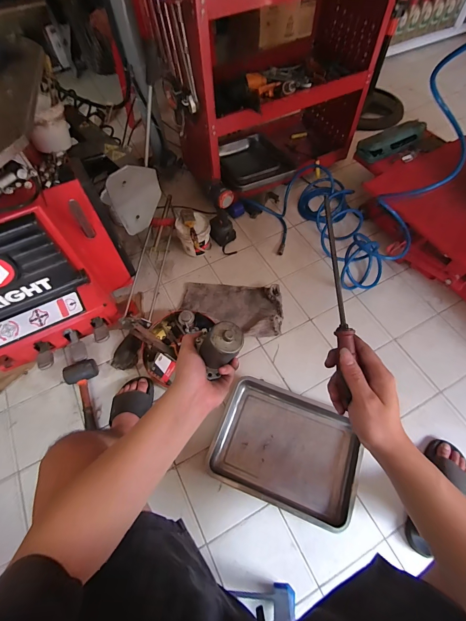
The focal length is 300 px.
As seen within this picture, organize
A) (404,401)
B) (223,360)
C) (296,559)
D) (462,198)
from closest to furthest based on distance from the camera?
(223,360), (296,559), (404,401), (462,198)

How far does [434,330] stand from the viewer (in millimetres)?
1017

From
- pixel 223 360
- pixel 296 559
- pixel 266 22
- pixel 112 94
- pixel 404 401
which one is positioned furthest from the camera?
pixel 112 94

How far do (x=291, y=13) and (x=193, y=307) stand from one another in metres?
1.547

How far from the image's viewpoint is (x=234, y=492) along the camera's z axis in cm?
82.0

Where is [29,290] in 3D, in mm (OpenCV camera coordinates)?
(-515, -50, 768)

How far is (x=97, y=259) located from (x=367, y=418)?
2.945ft

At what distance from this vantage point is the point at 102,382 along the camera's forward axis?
3.183 ft

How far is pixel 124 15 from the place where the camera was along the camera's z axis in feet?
3.145

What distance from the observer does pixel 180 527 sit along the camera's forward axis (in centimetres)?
54.2

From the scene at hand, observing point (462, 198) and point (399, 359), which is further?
point (462, 198)

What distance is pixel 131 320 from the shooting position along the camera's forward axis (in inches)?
38.57

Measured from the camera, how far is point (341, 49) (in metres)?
1.142

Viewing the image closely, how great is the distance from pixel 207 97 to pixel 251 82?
0.920ft

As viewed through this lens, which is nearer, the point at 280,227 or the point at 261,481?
the point at 261,481

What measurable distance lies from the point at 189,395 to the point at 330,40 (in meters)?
1.444

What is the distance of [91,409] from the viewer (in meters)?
0.918

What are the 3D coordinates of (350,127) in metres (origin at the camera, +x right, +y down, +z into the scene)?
(0.504, -0.786, 1.304)

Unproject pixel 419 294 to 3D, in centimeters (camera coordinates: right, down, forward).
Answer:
(66.9, -5.6, 108.7)

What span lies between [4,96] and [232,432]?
0.903 meters

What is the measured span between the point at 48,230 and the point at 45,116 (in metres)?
0.383

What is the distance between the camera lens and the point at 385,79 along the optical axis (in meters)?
1.943

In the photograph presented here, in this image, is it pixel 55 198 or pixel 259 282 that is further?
pixel 259 282
